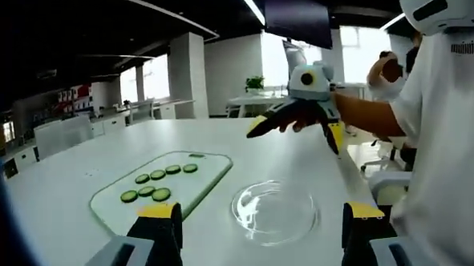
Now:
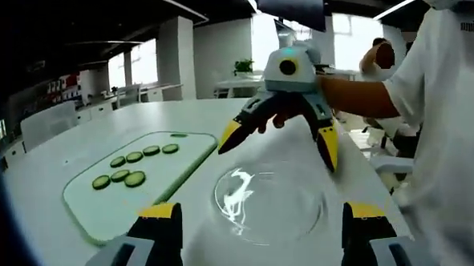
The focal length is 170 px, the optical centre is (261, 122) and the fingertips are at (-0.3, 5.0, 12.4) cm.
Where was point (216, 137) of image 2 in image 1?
[231, 158]
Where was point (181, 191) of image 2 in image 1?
[203, 205]
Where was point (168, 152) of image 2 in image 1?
[188, 171]
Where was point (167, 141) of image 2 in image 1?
[186, 161]
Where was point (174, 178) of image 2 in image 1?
[196, 193]
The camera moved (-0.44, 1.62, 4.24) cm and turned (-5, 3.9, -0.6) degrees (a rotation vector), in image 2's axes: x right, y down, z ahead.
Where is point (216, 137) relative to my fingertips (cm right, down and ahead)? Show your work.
In image 1: (231, 158)
Lens distortion: small
Without the rotation = (231, 158) rotated by (5, -3.9, 0.6) degrees = (219, 143)
Shift in y = 143 − 137 = 6 px, too small to triangulate
Estimated depth ≈ 32.8 cm
Right of the camera = (x − centre x) × depth ÷ focal length = (216 − 261) × 32.8 ÷ 170 = -8.7 cm
Down from the camera = (y − centre y) × depth ÷ focal length = (137 − 122) × 32.8 ÷ 170 = 2.9 cm
From the fingertips = (right, down, depth) − fingertips = (-8.7, 2.9, 32.8) − (-0.3, 5.0, 12.4) = (-8.4, -2.1, 20.4) cm
Between the fingers? no
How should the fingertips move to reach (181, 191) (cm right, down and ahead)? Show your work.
In image 1: (203, 205)
Lens distortion: too large to triangulate
Estimated depth ≈ 16.8 cm
Right of the camera ≈ -9.1 cm
Down from the camera ≈ 8.0 cm
From the fingertips = (right, down, depth) − fingertips = (-9.1, 8.0, 16.8) − (-0.3, 5.0, 12.4) = (-8.8, 3.0, 4.4) cm
Between the fingers? no
